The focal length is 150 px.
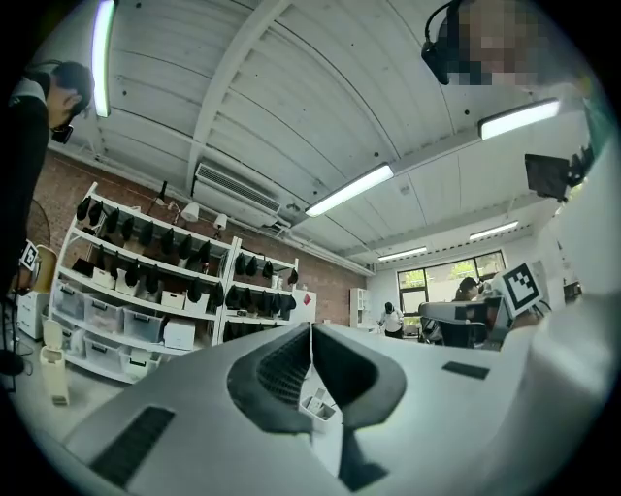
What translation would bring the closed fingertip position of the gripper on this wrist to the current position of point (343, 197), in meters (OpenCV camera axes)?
(0.420, -0.720, 1.653)

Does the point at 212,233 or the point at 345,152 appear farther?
the point at 212,233

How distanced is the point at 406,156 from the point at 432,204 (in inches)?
49.56

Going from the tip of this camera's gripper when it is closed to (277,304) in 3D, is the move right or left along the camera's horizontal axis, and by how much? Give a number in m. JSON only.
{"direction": "left", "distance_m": 0.467}

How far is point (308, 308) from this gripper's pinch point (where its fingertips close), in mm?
2530

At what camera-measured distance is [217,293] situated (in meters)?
1.459

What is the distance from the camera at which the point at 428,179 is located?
5.519ft

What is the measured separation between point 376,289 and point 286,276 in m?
3.860

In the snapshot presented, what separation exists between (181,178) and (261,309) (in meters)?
2.530

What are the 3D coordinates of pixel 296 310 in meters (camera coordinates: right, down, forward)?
(-0.220, 0.986, 2.268)

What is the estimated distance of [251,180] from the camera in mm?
2079

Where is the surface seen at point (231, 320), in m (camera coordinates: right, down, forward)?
(-0.950, 0.854, 1.552)

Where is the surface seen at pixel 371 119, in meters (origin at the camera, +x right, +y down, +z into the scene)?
(0.630, -1.349, 1.152)

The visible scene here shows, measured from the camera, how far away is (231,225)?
8.211 ft

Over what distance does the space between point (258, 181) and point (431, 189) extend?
272.1 cm

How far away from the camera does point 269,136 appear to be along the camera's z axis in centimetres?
142.8

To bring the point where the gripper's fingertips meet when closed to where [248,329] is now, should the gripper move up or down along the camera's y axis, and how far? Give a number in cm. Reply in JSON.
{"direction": "down", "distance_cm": 98.7}

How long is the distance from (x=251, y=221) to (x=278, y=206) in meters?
0.636

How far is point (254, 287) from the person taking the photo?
1853mm

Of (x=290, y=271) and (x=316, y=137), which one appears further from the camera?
(x=290, y=271)

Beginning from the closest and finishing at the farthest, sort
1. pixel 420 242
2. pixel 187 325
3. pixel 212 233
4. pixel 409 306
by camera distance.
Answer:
1. pixel 187 325
2. pixel 212 233
3. pixel 420 242
4. pixel 409 306

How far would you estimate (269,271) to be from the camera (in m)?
2.007

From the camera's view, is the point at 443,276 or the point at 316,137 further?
the point at 443,276

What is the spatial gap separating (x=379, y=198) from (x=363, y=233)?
1247 millimetres

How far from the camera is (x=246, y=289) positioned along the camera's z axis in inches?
68.97

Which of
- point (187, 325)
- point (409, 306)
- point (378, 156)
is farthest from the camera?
point (409, 306)

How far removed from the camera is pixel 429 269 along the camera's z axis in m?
4.025
